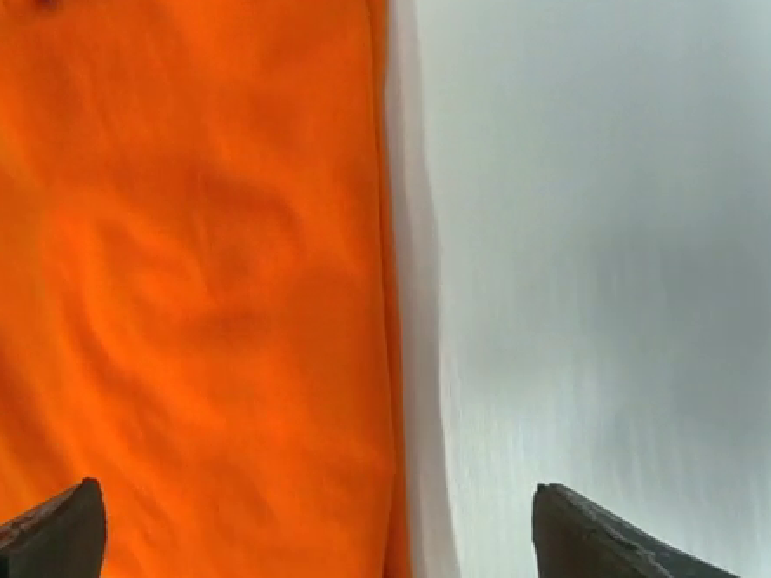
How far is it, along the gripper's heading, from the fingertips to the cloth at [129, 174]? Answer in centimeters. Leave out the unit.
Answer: 10.8
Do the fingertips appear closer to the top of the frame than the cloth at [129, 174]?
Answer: no
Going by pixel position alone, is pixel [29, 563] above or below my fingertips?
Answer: below
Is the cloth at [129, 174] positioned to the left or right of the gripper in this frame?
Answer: left
